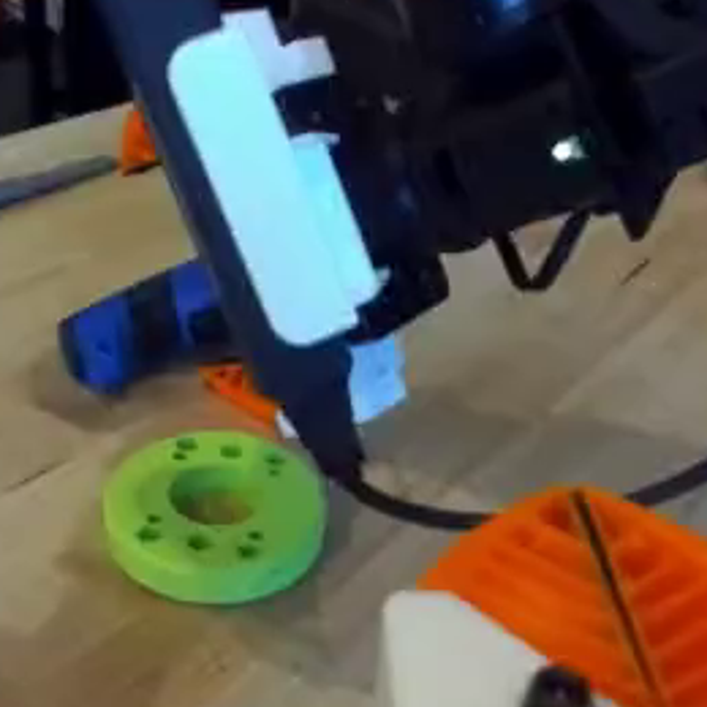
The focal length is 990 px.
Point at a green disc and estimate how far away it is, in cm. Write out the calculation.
Position in the image: (216, 501)
Endpoints: (104, 518), (324, 518)
Apparent span = 324 − 104 = 220 px
True span ≈ 8.6 cm
Depth = focal length × true span ÷ apparent span = 990 × 8.6 ÷ 220 = 38.7 cm
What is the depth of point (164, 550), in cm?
37.2
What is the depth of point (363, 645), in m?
0.369
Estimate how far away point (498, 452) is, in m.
0.471
